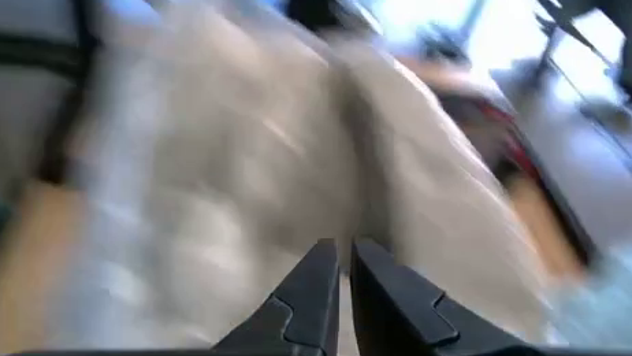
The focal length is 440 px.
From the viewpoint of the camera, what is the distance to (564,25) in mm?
2615

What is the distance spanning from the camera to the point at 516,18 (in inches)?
113.98

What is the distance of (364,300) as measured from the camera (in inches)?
3.41

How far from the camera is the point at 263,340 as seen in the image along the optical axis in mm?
59

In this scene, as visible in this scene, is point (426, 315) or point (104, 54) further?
point (104, 54)

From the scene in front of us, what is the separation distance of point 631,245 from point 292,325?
0.608 m

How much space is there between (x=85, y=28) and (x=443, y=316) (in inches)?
28.05

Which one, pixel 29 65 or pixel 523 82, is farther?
pixel 523 82

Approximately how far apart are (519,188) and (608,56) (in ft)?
8.370

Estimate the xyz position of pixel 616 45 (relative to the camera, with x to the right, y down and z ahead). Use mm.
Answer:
(1754, -771, 2609)

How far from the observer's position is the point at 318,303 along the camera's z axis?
0.230 feet

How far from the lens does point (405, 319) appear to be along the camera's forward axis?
6.6cm

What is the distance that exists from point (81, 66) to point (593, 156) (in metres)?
2.320

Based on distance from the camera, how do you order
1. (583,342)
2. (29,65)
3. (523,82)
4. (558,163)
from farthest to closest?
(523,82) > (558,163) > (29,65) > (583,342)

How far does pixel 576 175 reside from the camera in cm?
207.0

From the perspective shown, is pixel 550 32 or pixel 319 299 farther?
pixel 550 32

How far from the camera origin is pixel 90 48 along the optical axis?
0.662m

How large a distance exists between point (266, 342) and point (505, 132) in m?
0.786

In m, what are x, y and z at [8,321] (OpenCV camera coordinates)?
(-0.295, 0.137, 0.411)

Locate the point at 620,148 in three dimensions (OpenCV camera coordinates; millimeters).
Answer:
(1577, -151, 2309)

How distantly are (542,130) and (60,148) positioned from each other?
229.6cm

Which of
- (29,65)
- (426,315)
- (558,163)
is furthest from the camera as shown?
(558,163)

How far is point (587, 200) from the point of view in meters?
1.954
